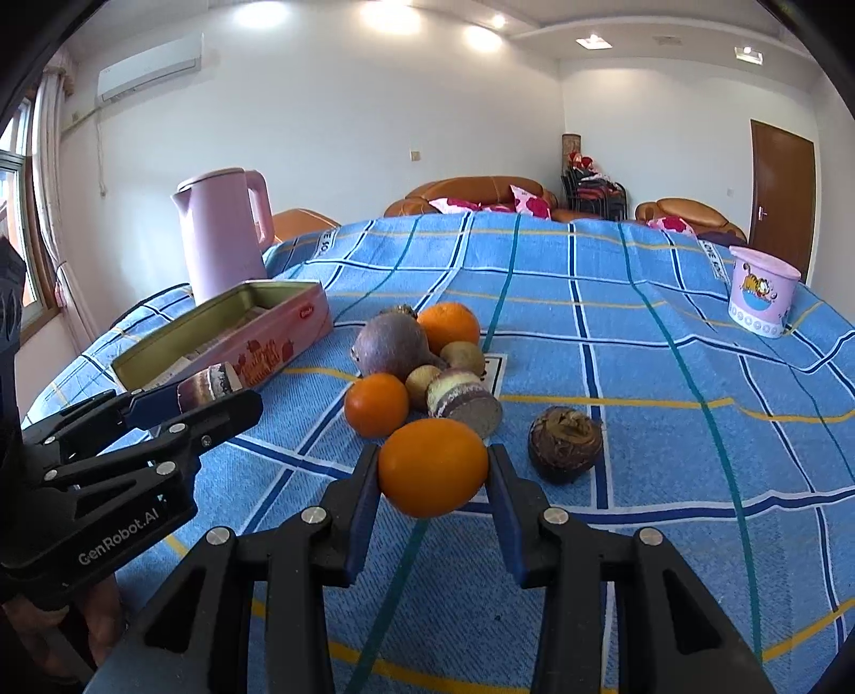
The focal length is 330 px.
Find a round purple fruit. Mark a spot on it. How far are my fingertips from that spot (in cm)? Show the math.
Where the fingertips would meet: pixel (434, 458), depth ≈ 12.9 cm
Round purple fruit: pixel (390, 345), depth ≈ 18.9 cm
Ahead = object depth - fingertip depth = 18.9 - 12.9 = 6.0 cm
Right of the fingertips ≈ -2.5 cm
Down from the fingertips ≈ -5.0 cm
Distance = √(ahead² + right² + down²) = √(6.0² + (-2.5)² + (-5.0)²) = 8.2 cm
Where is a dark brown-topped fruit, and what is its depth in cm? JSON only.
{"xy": [565, 443], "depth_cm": 13.5}
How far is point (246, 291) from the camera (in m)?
0.346
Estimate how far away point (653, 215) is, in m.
2.644
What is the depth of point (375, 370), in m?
0.192
